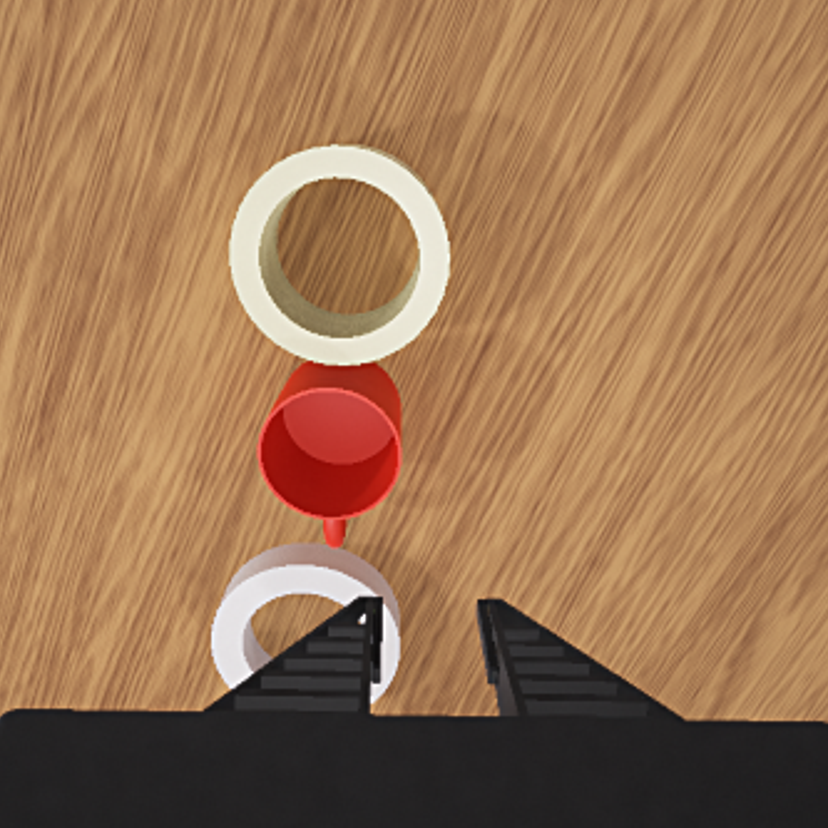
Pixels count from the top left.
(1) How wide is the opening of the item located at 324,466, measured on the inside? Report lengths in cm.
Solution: 6.7
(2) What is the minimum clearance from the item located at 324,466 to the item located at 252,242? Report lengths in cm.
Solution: 0.7
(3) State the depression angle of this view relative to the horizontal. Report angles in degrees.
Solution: 68
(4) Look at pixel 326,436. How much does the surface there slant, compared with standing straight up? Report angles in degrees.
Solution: 90
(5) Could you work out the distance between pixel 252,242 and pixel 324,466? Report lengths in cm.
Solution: 14.2
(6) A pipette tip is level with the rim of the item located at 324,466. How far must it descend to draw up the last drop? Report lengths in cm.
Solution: 5.9
